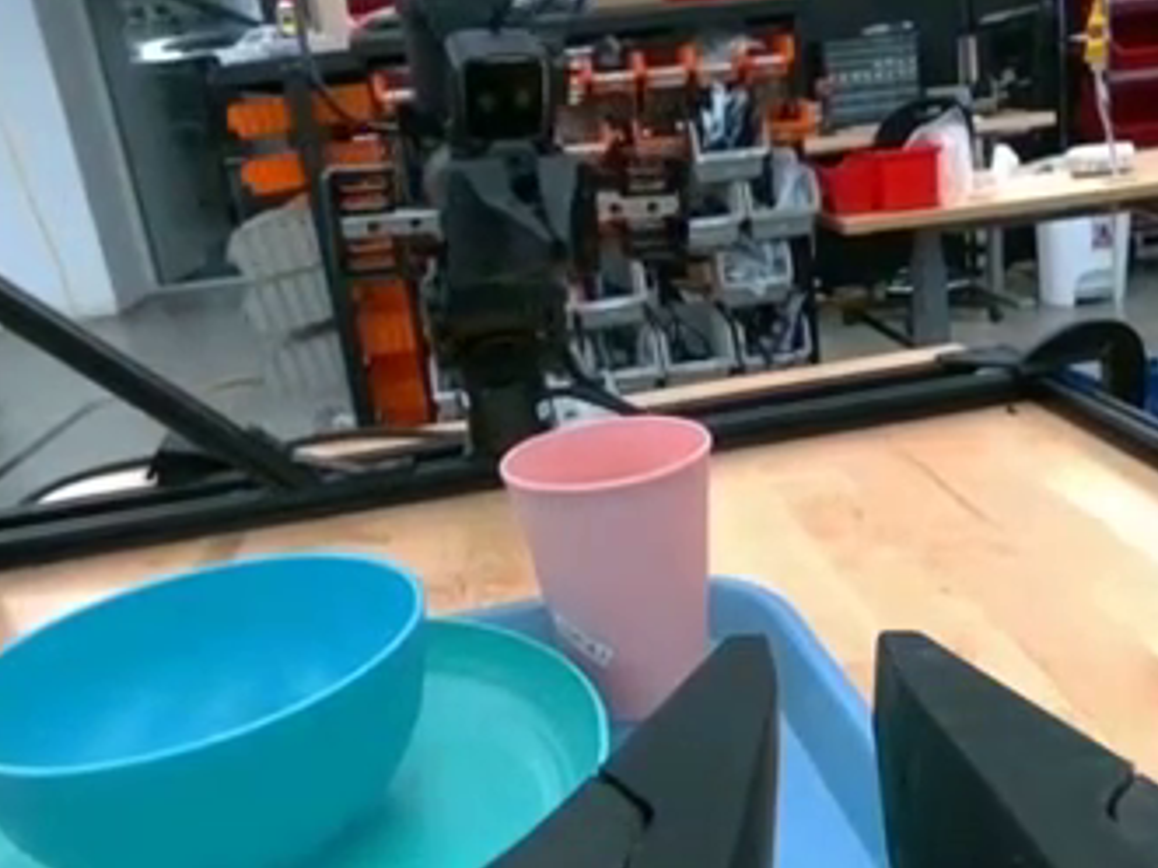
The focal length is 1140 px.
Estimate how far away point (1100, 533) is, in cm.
57.8
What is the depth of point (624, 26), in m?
2.223
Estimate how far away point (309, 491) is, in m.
0.736
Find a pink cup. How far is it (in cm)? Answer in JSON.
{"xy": [589, 526], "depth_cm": 42.3}
